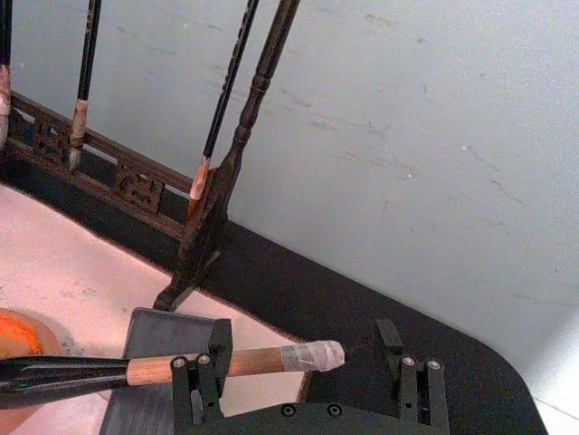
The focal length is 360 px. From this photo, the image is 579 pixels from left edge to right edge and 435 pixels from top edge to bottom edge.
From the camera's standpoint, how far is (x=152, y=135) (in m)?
0.487

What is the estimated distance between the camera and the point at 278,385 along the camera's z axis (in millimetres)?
284

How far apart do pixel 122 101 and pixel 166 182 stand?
0.806 ft

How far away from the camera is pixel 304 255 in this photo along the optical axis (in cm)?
48.6

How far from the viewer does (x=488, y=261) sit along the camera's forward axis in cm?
42.0

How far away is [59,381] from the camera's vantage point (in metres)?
0.157

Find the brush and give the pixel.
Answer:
[235,364]

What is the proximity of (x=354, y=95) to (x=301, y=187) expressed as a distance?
0.126m

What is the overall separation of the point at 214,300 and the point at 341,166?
214 mm

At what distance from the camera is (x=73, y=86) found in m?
0.494

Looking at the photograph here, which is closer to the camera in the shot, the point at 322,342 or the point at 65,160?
the point at 322,342

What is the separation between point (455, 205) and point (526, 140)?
9.5cm

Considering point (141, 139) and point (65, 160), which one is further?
point (141, 139)

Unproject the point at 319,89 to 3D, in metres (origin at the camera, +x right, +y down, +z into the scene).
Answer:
(0.037, -0.147, 0.405)

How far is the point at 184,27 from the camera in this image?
0.423 metres

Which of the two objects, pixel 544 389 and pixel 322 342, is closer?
pixel 322 342

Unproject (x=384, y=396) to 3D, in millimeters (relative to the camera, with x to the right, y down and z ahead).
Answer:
(87, 160, 317)

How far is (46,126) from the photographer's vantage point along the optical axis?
0.324 m
